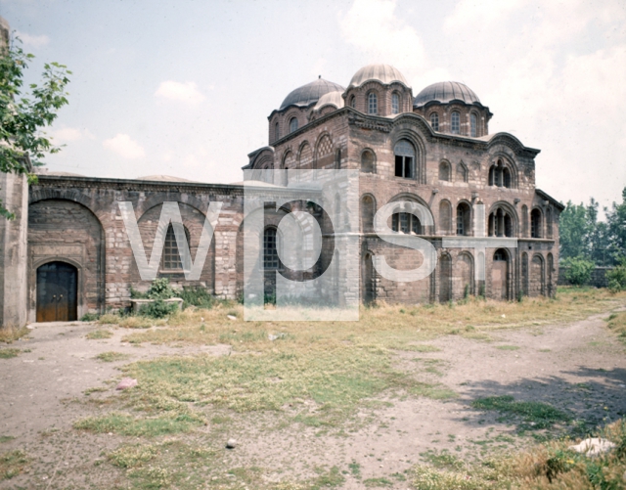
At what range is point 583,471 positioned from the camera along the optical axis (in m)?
4.36

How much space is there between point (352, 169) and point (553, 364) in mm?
10644

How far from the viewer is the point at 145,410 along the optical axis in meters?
7.00

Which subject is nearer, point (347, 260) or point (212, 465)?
point (212, 465)

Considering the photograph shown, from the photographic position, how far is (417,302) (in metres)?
19.2

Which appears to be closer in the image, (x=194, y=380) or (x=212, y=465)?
(x=212, y=465)

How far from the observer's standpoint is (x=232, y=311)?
1628 centimetres

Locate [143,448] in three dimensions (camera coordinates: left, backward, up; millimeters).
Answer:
(2177, -5559, -2610)

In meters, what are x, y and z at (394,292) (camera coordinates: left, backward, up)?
(-3.52, -18.69, -2.07)

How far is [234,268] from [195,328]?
4738 mm

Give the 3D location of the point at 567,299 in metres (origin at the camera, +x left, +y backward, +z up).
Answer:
(-14.07, -23.94, -3.03)

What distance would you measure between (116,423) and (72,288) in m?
11.2

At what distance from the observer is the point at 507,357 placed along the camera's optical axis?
425 inches

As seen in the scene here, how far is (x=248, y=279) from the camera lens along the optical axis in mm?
18484

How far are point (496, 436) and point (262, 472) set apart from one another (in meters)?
3.31

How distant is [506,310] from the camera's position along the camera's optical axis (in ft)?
61.5

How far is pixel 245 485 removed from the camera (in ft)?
15.8

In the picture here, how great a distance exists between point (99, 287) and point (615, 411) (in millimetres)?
15779

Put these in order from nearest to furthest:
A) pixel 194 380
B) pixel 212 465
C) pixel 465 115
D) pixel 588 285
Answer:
1. pixel 212 465
2. pixel 194 380
3. pixel 465 115
4. pixel 588 285

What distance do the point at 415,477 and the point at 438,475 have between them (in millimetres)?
266

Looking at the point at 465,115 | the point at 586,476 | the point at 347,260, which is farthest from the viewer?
the point at 465,115

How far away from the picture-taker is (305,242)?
1966cm

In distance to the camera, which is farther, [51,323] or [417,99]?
[417,99]
